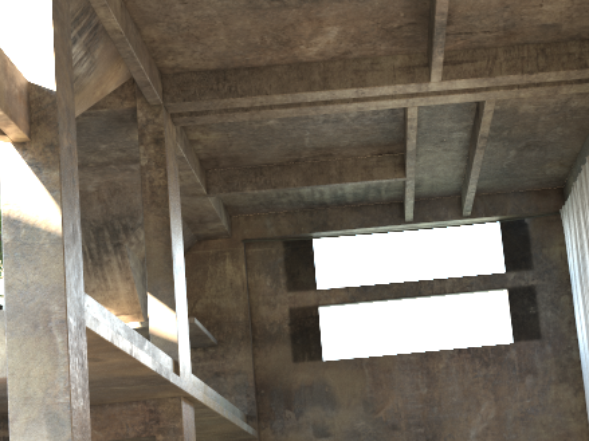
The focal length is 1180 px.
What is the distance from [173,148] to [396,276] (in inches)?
1491

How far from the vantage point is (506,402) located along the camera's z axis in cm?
2802

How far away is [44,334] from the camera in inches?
478

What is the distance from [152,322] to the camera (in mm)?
19561

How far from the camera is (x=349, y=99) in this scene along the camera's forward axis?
20996mm

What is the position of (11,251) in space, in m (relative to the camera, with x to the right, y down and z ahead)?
(-2.84, 0.33, 12.39)

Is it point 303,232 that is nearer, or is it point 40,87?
point 40,87

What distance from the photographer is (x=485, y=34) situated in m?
19.8

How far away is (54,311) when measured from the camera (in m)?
12.2

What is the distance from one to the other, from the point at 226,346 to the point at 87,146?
26.1ft

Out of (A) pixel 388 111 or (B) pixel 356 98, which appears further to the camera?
(A) pixel 388 111

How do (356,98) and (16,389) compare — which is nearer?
(16,389)

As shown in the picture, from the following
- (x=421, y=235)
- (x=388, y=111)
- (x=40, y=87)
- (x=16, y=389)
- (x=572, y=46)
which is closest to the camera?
(x=16, y=389)

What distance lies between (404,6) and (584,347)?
11.3 metres

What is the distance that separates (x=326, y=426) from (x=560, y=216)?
25.7 feet

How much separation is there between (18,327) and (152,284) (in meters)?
7.57

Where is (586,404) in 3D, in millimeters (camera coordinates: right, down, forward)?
(6832, 4292, 26861)

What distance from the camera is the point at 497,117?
934 inches

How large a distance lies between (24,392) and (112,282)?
14129 millimetres

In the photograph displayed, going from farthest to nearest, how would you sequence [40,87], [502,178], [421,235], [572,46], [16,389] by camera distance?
[421,235], [502,178], [572,46], [40,87], [16,389]

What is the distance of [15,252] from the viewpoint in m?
12.4

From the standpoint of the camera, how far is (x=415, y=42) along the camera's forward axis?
19927mm

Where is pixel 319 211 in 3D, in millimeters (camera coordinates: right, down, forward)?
(647, -219, 29320)
